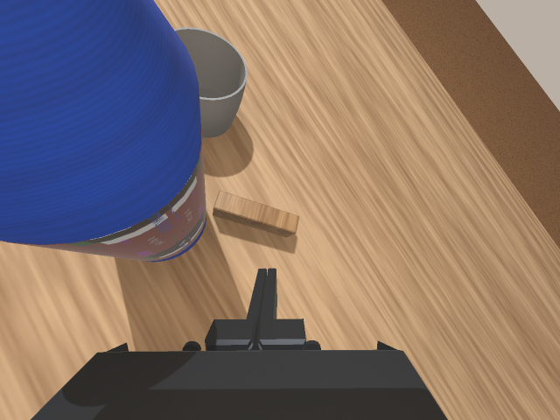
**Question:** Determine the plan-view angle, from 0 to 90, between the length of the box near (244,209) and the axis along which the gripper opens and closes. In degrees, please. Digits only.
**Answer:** 14

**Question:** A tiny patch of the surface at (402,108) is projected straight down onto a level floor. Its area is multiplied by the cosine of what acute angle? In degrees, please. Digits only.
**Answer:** 0

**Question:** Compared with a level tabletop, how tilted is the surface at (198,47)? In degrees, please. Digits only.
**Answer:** 87

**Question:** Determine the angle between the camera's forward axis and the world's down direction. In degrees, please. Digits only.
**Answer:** 24

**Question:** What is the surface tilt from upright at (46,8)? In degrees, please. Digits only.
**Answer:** 28

